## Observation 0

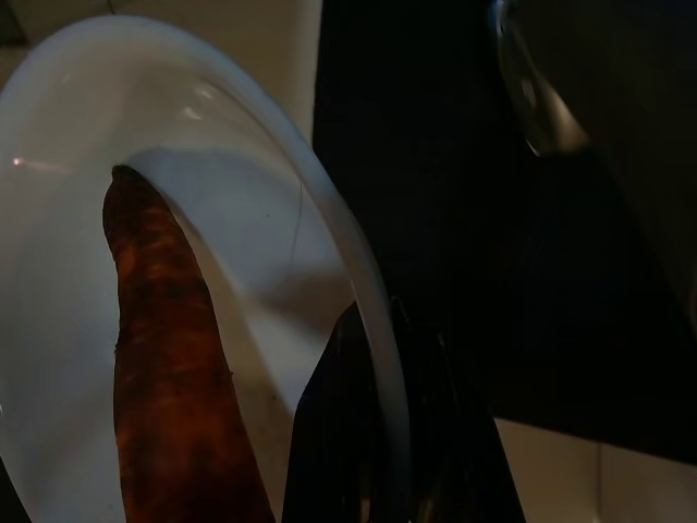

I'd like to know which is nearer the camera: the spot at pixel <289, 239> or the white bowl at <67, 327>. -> the spot at pixel <289, 239>
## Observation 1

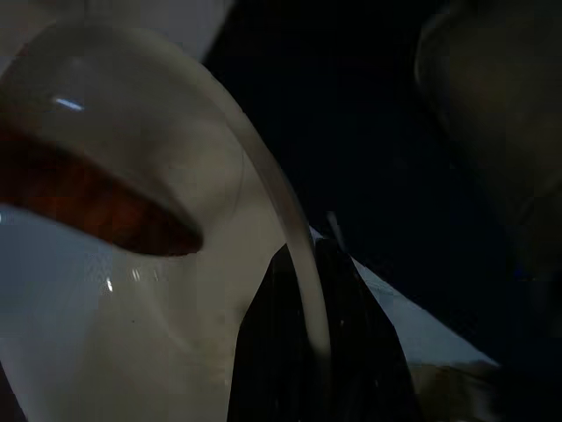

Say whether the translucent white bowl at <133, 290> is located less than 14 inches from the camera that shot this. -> yep
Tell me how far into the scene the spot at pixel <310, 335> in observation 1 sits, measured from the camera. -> 2.7 inches
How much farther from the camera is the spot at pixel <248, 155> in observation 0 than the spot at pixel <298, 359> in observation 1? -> 2.0 inches
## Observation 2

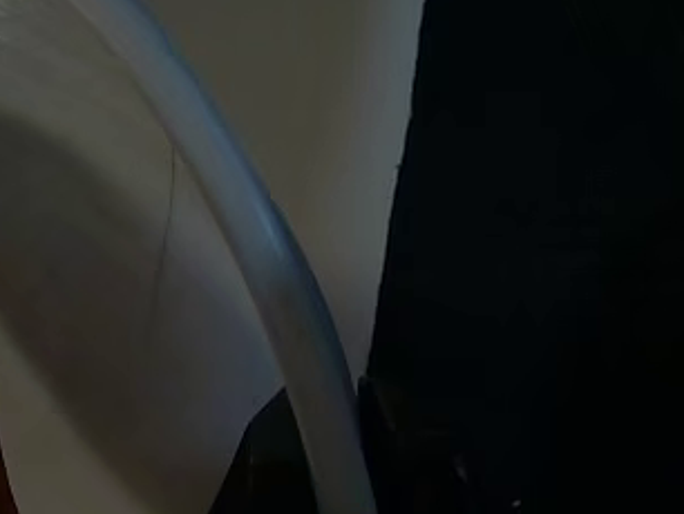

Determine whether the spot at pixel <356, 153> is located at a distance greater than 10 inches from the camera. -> yep
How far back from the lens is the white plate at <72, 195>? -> 5.0 inches
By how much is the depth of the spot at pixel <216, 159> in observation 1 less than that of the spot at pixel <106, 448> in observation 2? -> 0.9 inches
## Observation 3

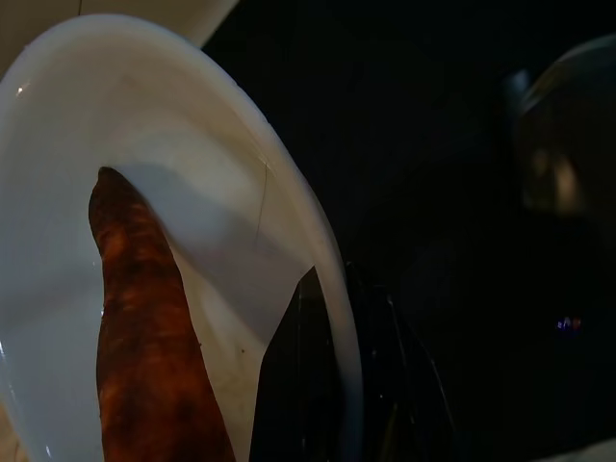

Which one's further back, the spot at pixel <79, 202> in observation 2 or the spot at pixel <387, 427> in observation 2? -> the spot at pixel <79, 202> in observation 2
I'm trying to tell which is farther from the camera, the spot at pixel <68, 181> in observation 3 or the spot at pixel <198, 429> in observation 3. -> the spot at pixel <68, 181> in observation 3
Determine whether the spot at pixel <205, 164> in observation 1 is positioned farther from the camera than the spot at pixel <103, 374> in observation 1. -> nope
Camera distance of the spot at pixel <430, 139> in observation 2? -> 22.9 inches
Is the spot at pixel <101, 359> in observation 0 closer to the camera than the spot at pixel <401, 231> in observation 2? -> yep
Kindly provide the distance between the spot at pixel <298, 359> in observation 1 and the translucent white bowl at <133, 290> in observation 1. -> 4.7 inches
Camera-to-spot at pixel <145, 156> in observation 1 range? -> 5.1 inches
